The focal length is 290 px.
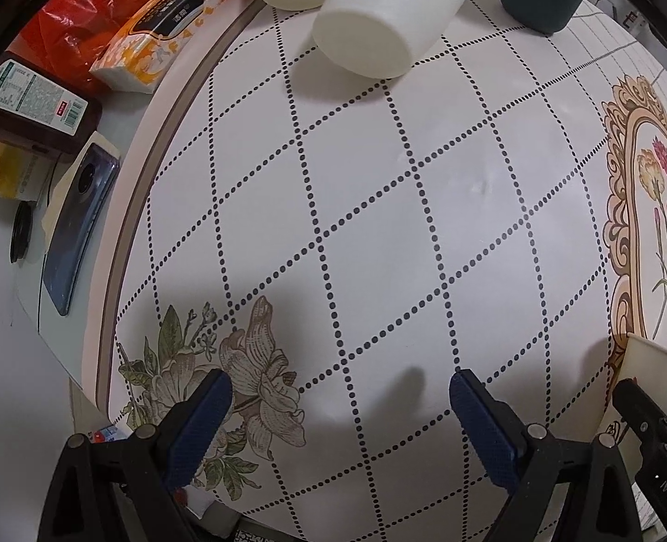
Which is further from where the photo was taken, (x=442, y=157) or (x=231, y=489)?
(x=231, y=489)

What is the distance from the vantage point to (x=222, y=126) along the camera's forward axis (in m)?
0.154

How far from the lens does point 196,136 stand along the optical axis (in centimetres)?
16.0

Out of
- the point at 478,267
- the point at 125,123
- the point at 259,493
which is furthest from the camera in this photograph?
the point at 125,123

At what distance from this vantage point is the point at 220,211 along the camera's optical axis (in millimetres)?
152

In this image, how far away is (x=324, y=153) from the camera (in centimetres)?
13.5

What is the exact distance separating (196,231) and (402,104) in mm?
136

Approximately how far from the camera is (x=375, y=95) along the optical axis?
0.130 meters

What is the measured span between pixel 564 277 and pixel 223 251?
0.179m

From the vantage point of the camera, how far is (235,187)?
150 mm

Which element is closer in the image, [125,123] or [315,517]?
[315,517]

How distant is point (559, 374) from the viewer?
0.102m

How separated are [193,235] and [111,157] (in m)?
0.155

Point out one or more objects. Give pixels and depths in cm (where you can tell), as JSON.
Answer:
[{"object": "phone", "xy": [78, 225]}, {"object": "white cup", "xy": [384, 27]}, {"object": "tablecloth", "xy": [384, 207], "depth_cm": 12.7}, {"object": "bottle", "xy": [32, 101]}, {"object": "tissue pack", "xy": [161, 36]}]

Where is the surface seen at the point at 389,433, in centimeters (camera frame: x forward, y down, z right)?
(12.4, 8.1, 2.8)

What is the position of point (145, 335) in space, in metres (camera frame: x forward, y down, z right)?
(0.172, 0.046, -0.139)

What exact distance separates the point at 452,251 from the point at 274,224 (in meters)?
0.088

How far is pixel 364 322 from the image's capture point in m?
0.128
